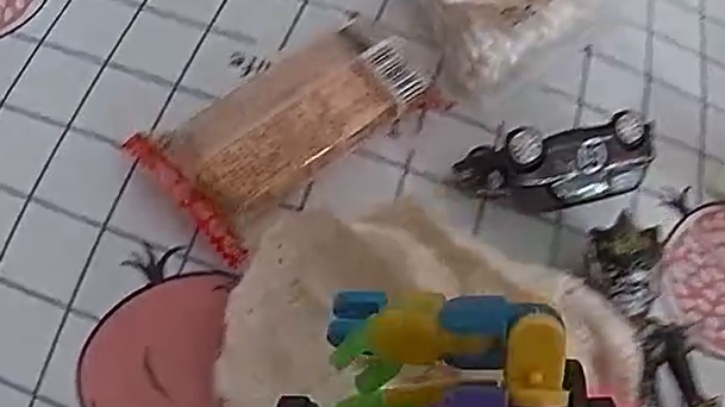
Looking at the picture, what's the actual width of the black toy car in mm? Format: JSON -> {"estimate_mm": 26}
